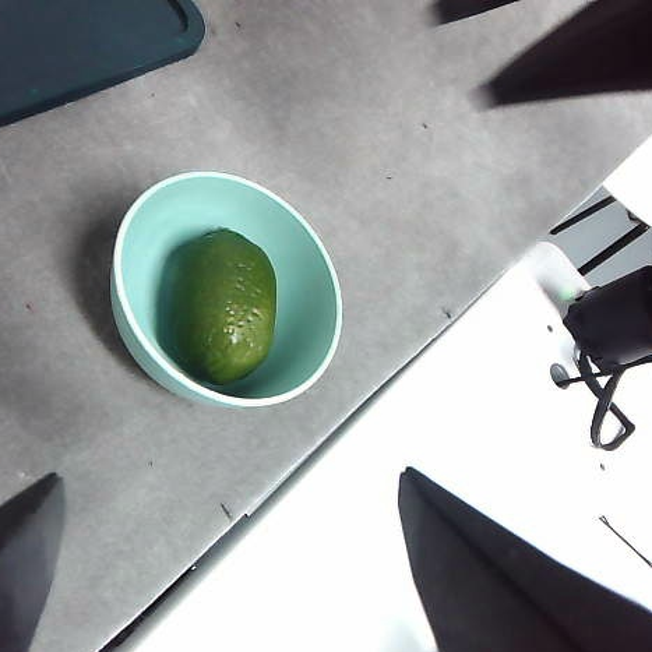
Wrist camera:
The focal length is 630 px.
Determine how far the end effector tips are from the bowl at pixel 320,279.
22.2 centimetres
